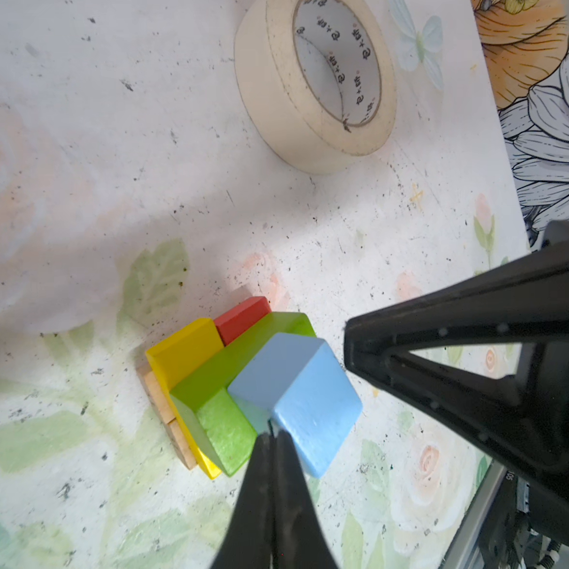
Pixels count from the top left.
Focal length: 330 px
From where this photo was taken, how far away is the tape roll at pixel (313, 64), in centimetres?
24.7 centimetres
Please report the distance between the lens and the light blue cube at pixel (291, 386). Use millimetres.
100 millimetres
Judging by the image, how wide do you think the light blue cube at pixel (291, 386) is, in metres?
0.028 metres
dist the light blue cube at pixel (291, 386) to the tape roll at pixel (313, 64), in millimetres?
232 millimetres
